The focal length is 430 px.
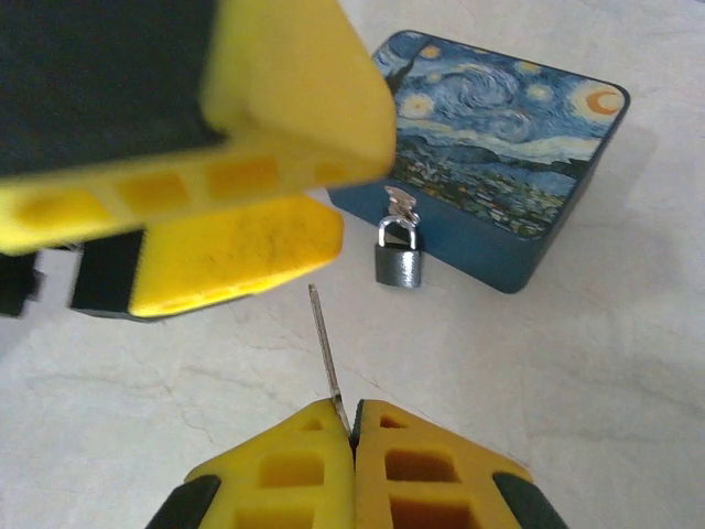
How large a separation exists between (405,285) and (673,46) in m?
0.319

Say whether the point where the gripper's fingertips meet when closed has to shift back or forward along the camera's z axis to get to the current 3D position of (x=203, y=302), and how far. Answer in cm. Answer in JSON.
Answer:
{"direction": "forward", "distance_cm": 3.2}

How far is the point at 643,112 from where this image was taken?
0.341 m

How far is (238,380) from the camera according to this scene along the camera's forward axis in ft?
0.982

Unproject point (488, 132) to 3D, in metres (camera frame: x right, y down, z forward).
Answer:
(0.086, -0.081, 0.264)

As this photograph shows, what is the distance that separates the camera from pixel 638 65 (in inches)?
14.40

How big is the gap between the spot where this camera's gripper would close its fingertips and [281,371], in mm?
212

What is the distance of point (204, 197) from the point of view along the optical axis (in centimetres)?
6.1

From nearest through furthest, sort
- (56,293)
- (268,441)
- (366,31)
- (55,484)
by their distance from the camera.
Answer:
(268,441)
(55,484)
(56,293)
(366,31)

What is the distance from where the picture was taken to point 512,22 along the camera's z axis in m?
0.423

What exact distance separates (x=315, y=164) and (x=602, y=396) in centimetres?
25.9

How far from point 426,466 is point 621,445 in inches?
8.88

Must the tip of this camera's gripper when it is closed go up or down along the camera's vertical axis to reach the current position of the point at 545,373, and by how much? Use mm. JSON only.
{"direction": "down", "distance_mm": 30}

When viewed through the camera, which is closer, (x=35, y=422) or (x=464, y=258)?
(x=464, y=258)

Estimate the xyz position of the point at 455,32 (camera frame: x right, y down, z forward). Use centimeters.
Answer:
(10.9, -23.5, 43.3)

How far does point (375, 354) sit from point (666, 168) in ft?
0.830

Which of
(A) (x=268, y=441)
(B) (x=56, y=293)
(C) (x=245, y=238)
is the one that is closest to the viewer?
(A) (x=268, y=441)

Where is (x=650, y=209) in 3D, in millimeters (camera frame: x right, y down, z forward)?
(212, -39, 300)

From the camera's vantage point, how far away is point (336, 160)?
0.206 feet

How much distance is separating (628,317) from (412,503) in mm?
269

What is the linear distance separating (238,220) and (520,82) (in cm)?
23.5

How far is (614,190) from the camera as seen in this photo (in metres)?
0.313

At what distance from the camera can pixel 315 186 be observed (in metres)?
0.070

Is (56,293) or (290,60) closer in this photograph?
(290,60)

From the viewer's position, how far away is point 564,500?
0.754 ft

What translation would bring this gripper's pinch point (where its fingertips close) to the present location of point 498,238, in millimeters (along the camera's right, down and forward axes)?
(82, -50, 146)

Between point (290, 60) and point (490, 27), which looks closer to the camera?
point (290, 60)
